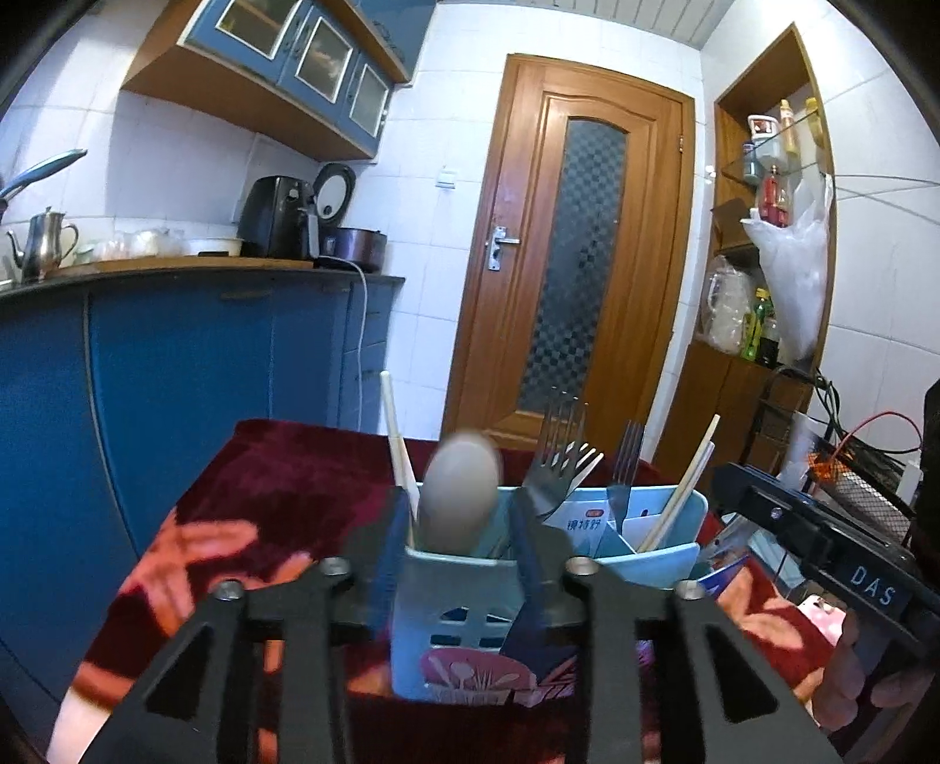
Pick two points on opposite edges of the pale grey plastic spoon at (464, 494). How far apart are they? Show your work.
Physical size ~ 3.0 cm
Endpoints: (422, 486), (497, 500)
Size in pixels = sqrt((497 - 422)**2 + (500 - 486)**2) = 76 px
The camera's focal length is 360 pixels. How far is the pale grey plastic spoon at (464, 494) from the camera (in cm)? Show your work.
Depth = focal length * physical size / size in pixels = 360 * 3.0 / 76 = 14.2 cm
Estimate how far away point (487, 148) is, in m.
1.221
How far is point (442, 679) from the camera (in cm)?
13.7
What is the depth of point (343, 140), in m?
1.055
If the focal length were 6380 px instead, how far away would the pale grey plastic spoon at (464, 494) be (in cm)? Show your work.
Depth = focal length * physical size / size in pixels = 6380 * 3.0 / 76 = 251.8 cm
